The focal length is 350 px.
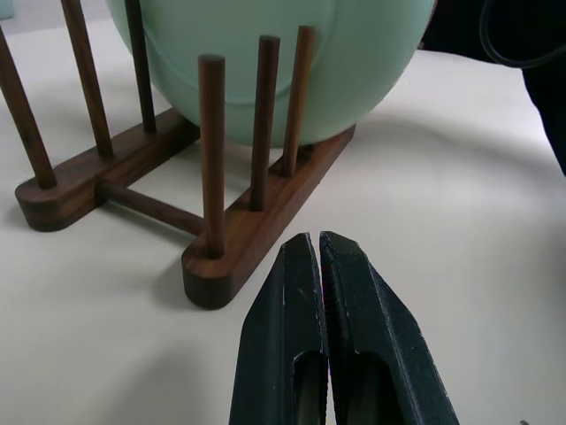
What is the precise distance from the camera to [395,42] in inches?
6.74

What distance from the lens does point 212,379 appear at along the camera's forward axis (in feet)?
0.409

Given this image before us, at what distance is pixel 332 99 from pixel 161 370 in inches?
6.13

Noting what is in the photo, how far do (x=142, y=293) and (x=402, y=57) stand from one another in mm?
172

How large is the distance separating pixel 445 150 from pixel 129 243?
9.90 inches

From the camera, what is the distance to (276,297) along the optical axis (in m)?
0.070

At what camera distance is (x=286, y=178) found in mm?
199

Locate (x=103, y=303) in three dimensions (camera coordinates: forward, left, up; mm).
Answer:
(145, 76, -37)

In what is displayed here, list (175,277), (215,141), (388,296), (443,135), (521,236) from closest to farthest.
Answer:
(388,296)
(215,141)
(175,277)
(521,236)
(443,135)

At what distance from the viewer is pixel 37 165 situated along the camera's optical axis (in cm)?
16.9

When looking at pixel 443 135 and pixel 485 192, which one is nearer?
pixel 485 192

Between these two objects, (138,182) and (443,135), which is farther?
(443,135)

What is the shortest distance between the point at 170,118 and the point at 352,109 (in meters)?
0.131

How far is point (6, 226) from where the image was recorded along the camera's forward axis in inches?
6.84

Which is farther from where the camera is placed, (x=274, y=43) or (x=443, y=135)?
(x=443, y=135)

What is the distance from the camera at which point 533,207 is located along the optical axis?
0.779ft

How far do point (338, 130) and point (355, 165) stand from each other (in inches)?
1.91

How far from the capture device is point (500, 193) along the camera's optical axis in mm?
247

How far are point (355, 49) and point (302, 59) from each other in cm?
2.8

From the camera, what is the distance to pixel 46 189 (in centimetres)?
17.6

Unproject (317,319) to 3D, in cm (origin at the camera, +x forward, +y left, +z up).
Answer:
(6.4, -0.6, -1.9)

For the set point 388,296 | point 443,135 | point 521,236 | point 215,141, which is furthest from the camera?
point 443,135

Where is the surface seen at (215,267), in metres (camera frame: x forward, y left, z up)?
(0.141, 0.028, -0.021)
